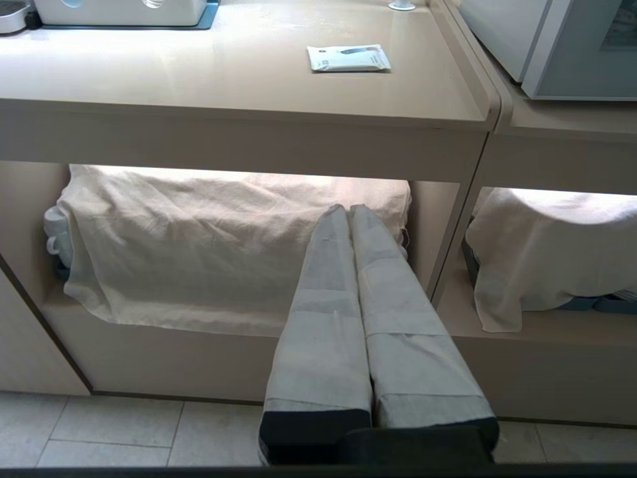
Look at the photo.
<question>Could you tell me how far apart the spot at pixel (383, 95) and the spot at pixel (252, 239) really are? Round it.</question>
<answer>Approximately 16 in</answer>
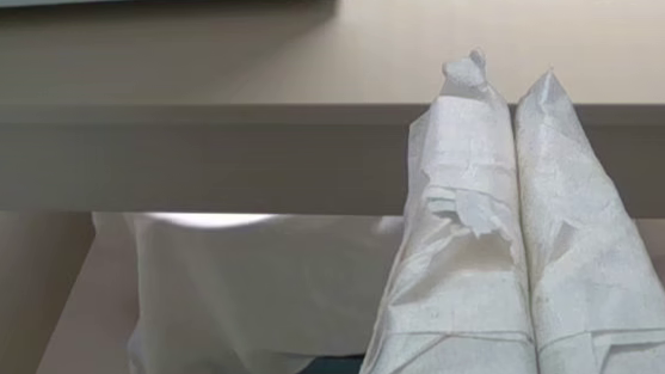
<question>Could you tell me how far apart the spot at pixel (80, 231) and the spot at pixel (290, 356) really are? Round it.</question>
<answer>Approximately 14 in</answer>
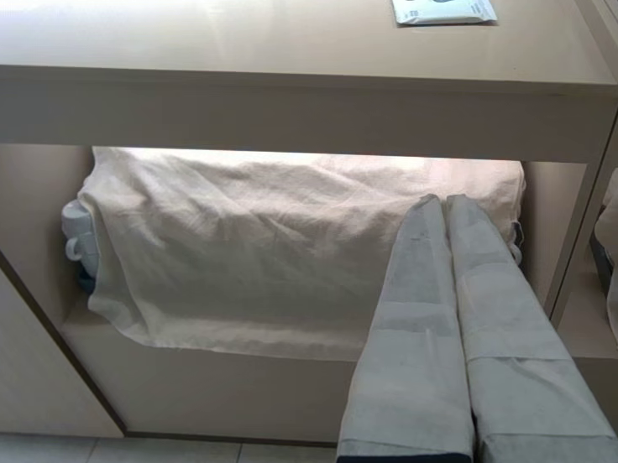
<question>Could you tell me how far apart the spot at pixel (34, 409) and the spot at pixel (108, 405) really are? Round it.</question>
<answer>Approximately 7 in</answer>
